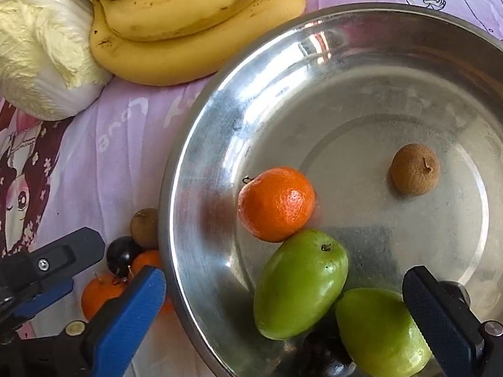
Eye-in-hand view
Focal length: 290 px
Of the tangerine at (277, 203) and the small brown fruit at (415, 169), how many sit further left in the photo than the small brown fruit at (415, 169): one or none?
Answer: One.
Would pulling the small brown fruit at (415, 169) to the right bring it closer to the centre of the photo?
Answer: No.
